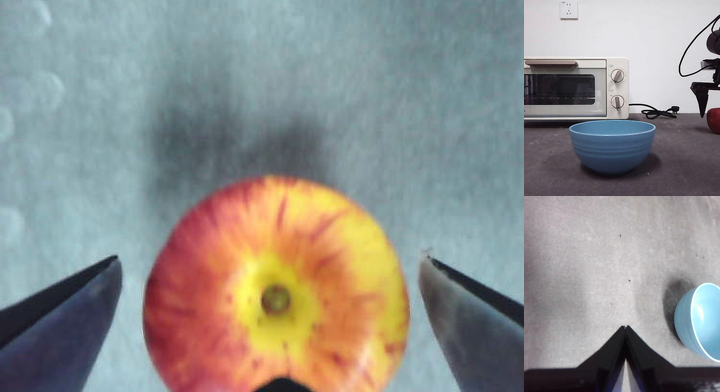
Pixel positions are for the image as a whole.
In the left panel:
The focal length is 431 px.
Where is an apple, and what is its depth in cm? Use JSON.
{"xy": [276, 295], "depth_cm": 10.8}
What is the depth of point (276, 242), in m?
0.11
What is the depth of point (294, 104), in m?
0.17
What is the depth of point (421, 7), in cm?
16.8
